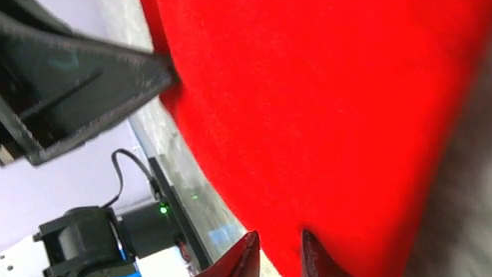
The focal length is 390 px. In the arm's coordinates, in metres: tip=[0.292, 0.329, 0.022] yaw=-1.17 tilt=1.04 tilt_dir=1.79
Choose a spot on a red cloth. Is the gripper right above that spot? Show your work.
Red cloth: pixel (327, 66)
Where the gripper would land: (299, 232)
Error right in the image ≈ 0.012 m
Error up in the image ≈ 0.072 m
Image right, in the arm's axes = (cos(yaw), sin(yaw)) = (cos(-1.17), sin(-1.17)) = (0.390, -0.921)
Image up, in the arm's axes = (-sin(yaw), cos(yaw)) = (0.921, 0.390)
Move = error right * image right + error up * image up = 0.012 * (0.390, -0.921) + 0.072 * (0.921, 0.390) = (0.071, 0.017) m
Goal = tip + move = (0.292, 0.329) + (0.071, 0.017) = (0.363, 0.346) m
Length of the move = sqrt(0.071^2 + 0.017^2) = 0.073 m
Lined up (within 0.02 m)? 0.073 >= 0.02, so no
